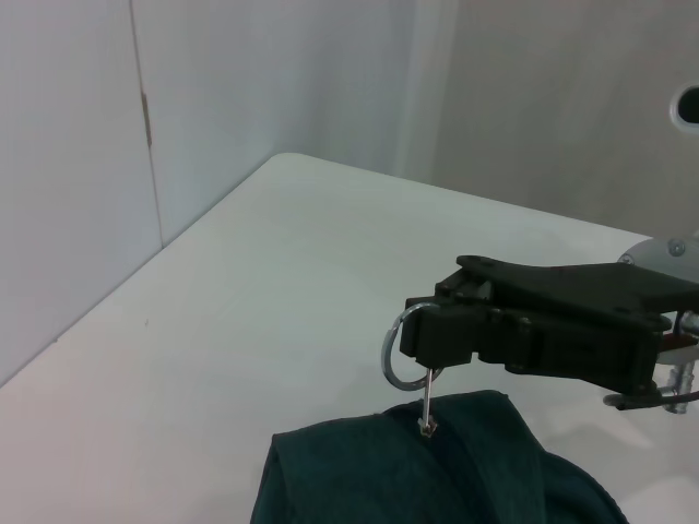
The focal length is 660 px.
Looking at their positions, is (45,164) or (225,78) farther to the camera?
(225,78)

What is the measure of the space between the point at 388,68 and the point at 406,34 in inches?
2.85

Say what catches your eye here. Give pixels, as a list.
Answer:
- bag [437, 471]
- silver ring [395, 352]

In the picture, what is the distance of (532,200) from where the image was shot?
4.617ft

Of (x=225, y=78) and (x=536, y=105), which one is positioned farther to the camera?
(x=536, y=105)

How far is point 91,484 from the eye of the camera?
398 mm

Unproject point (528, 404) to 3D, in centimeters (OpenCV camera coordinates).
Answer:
(13.1, 9.9, 47.3)

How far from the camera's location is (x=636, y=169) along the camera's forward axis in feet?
4.281

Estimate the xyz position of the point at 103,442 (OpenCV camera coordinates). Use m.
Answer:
(-0.150, 0.112, 0.422)

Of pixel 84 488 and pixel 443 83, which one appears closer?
pixel 84 488

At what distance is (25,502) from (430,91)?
1.063 m

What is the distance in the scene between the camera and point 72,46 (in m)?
0.423

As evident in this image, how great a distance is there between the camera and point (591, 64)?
1.243 m

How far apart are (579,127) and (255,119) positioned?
84.6cm

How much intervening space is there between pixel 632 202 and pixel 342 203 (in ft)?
2.900

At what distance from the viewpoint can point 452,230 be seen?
65.1 centimetres

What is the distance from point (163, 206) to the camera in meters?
0.569

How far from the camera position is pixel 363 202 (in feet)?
2.234
